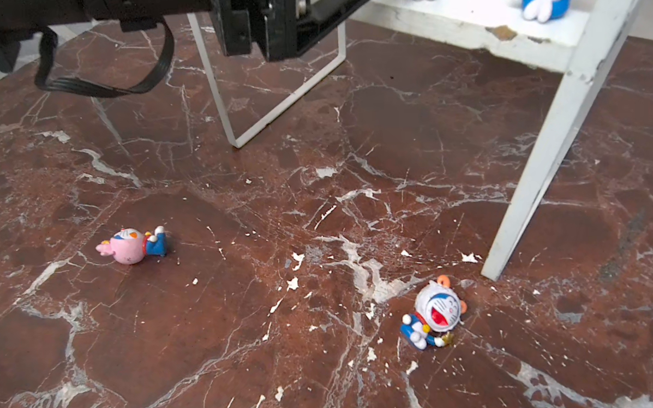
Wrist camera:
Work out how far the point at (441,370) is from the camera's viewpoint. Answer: Approx. 23.8 cm.
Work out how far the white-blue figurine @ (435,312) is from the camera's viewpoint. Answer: Approx. 23.9 cm.
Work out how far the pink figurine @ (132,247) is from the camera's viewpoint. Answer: Approx. 30.3 cm.
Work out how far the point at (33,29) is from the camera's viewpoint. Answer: Approx. 17.2 cm.
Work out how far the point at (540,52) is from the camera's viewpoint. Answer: Approx. 17.5 cm.
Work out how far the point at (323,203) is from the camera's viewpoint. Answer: Approx. 34.8 cm.
